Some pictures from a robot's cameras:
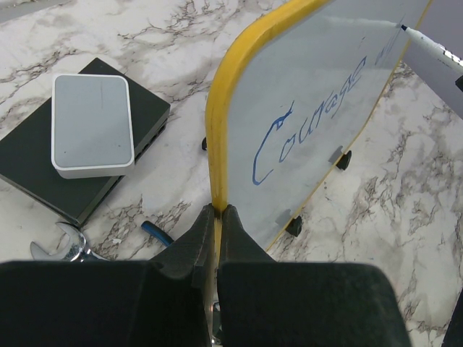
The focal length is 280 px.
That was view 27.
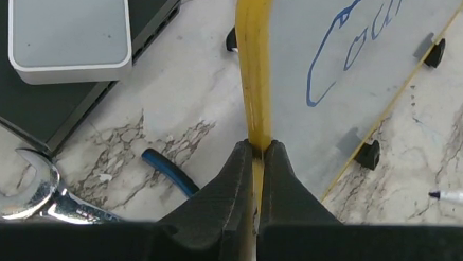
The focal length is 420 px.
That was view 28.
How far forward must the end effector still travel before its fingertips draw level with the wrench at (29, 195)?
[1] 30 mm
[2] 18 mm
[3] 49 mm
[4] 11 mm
[3]

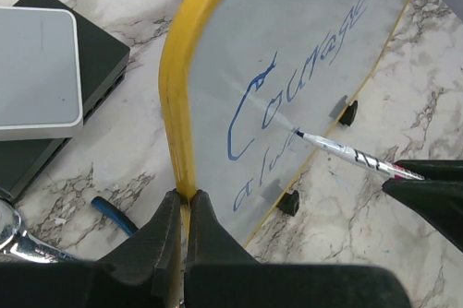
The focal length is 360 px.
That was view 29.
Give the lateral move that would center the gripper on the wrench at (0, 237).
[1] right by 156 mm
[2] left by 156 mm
[2]

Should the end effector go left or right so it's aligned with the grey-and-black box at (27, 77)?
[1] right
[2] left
[2]

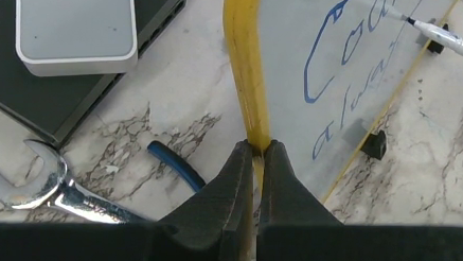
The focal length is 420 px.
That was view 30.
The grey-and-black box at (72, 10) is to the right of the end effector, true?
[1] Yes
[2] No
[2]

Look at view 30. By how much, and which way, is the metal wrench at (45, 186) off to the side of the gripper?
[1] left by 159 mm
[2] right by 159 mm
[1]

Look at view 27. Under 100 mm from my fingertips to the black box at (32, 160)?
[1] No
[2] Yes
[1]

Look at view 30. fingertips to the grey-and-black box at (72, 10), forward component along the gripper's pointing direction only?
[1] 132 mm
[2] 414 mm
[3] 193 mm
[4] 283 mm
[1]

